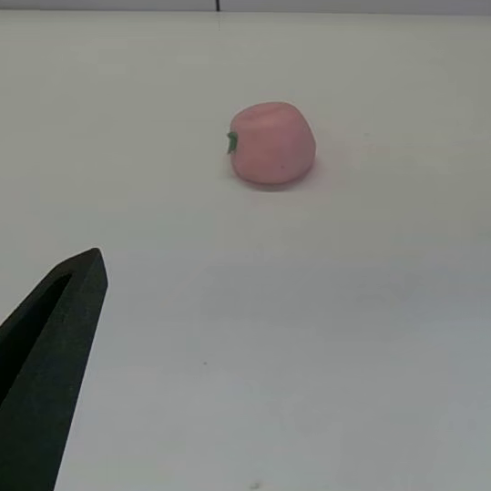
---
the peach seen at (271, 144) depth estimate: 39.8 centimeters
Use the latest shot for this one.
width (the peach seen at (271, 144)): 6.1 centimeters
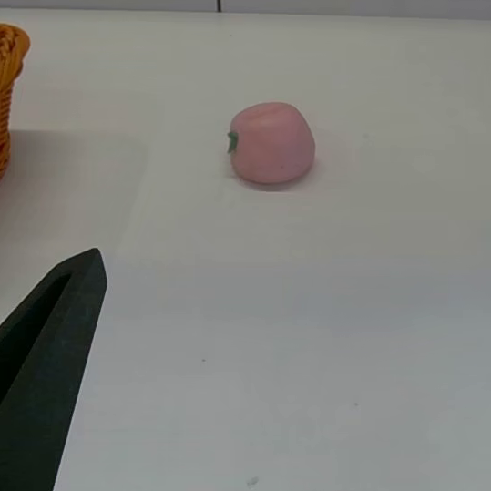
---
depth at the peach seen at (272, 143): 40.0 centimeters
